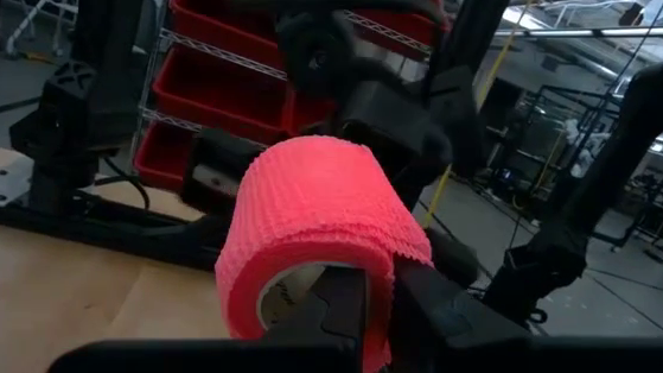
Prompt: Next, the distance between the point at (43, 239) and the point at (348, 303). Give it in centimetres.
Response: about 44.4 cm

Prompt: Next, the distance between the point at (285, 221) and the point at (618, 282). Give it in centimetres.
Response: about 471.5 cm

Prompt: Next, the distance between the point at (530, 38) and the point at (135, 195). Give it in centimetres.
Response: about 547.5 cm

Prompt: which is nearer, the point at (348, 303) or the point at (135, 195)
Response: the point at (348, 303)

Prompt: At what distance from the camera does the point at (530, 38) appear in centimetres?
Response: about 484.1 cm

